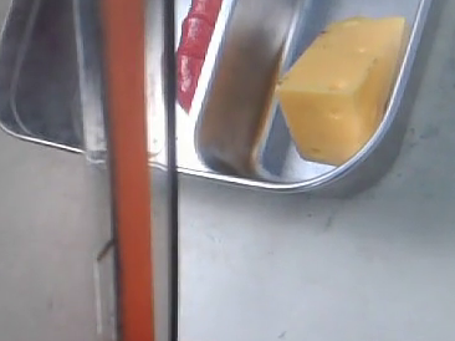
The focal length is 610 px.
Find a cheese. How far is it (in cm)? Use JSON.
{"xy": [342, 88], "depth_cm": 24.6}
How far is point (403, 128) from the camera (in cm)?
27.0
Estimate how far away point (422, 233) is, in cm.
26.2
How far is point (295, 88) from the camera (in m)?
0.26
